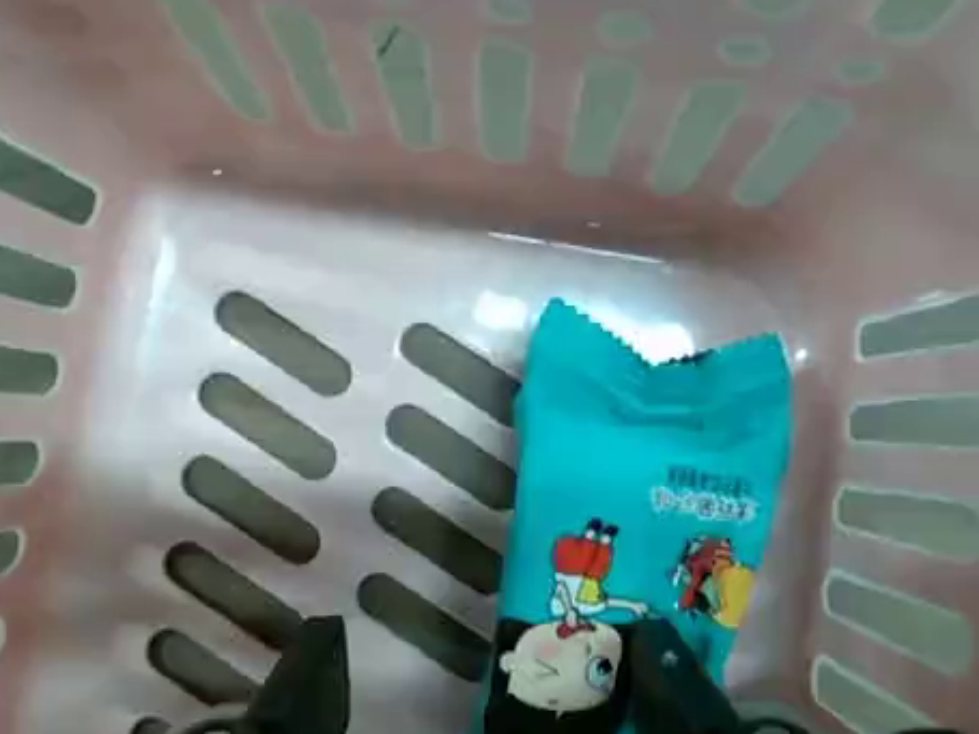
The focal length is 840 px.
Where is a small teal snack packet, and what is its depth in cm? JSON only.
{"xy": [653, 461], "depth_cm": 14.8}
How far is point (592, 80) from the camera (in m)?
0.130
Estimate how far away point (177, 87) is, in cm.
15.2
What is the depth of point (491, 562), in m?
0.179
